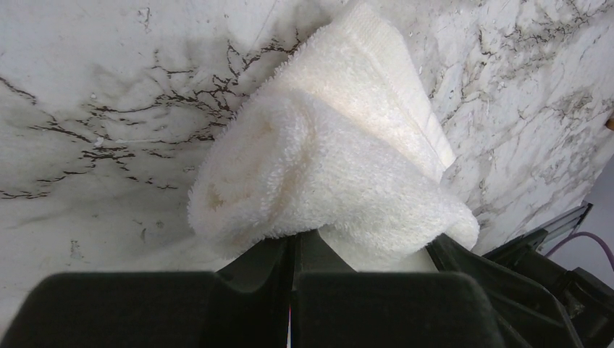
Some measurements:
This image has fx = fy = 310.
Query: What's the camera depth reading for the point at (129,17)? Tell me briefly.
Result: Depth: 9.3 cm.
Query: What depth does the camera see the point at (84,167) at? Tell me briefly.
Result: Close to 10.5 cm.
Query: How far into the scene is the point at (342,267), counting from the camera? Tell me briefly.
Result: About 8.0 cm from the camera.
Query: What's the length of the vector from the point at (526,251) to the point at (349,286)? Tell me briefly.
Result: approx 56.2 cm
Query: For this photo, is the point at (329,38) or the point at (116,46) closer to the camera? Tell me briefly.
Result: Should be the point at (116,46).
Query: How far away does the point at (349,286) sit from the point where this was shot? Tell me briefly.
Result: About 3.3 cm.
